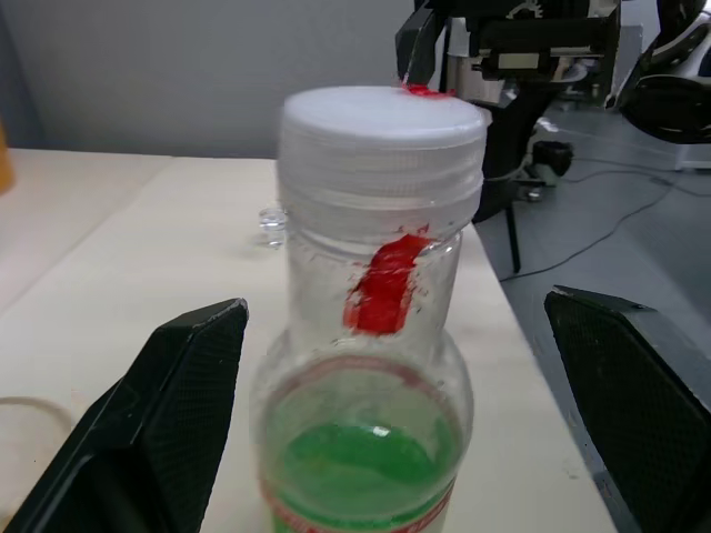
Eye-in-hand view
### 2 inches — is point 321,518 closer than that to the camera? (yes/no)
no

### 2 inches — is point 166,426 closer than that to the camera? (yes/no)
no

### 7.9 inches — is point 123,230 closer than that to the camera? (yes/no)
no

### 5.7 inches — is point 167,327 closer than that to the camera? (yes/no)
yes

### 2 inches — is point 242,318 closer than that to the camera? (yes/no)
no

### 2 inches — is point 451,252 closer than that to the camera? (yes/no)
no

